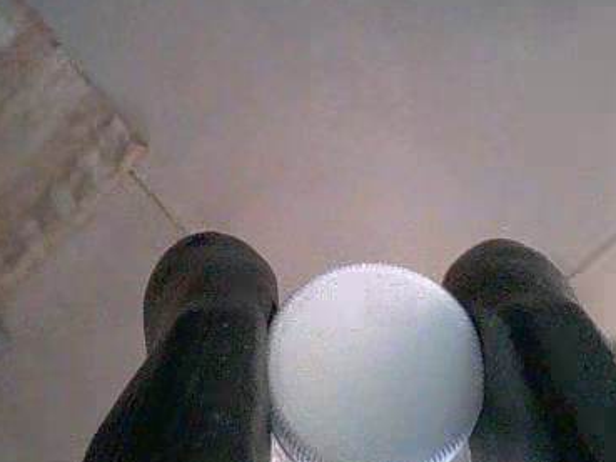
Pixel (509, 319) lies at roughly 76 millimeters from the camera.
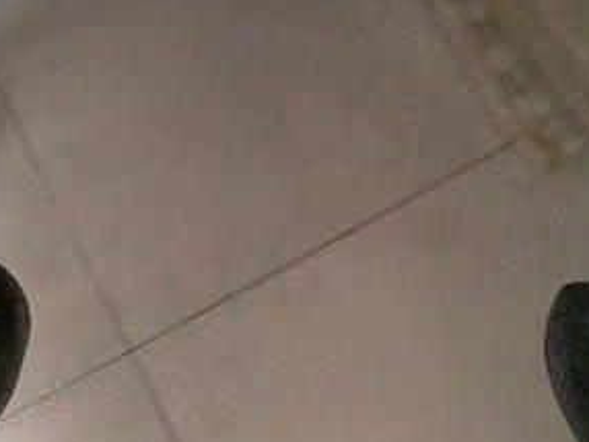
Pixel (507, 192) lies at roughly 705 millimeters from the camera.
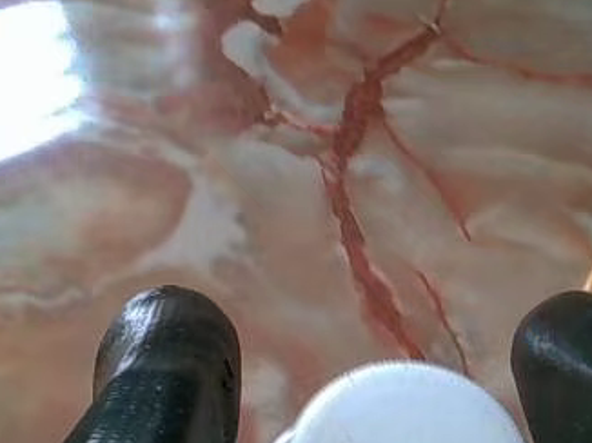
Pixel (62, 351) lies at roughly 232 millimeters from the camera.
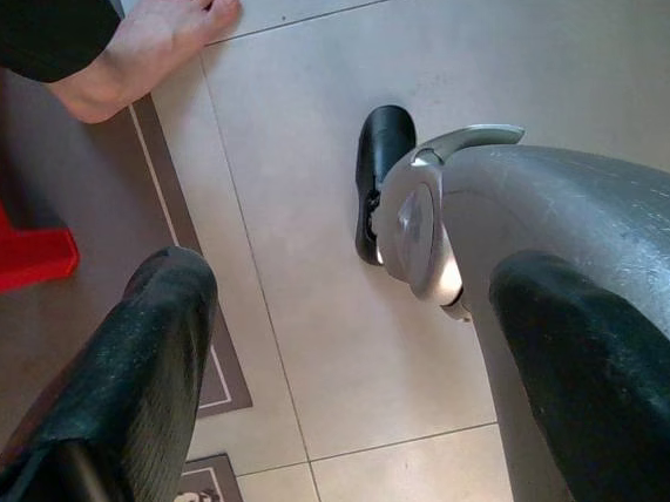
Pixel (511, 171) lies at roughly 174 millimeters from the camera.
